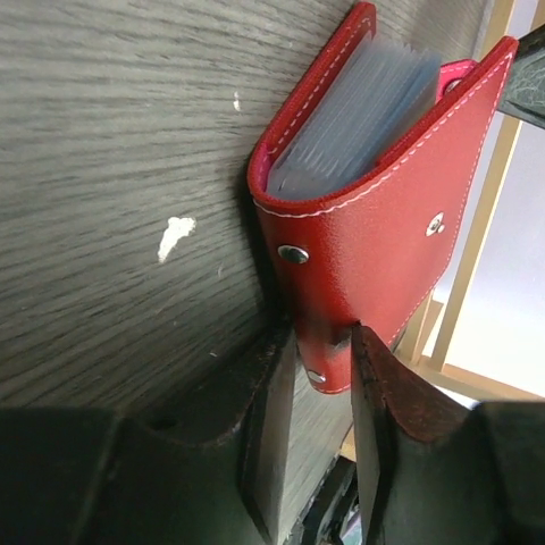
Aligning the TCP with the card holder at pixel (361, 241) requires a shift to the right.
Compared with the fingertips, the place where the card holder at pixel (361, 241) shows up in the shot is higher.
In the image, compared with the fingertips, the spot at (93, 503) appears lower.
